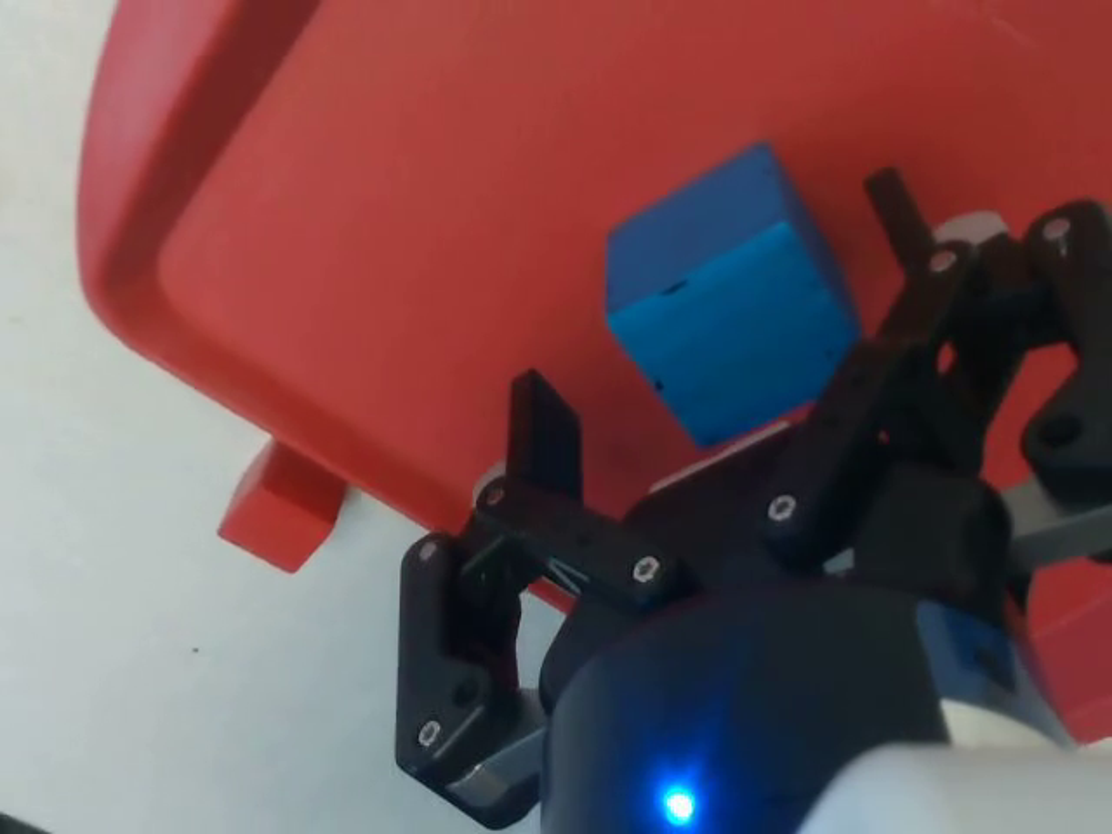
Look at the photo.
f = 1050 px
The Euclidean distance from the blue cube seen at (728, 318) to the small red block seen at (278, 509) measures 6 in.
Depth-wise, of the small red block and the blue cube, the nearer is the blue cube.
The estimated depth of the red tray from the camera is 11 in.
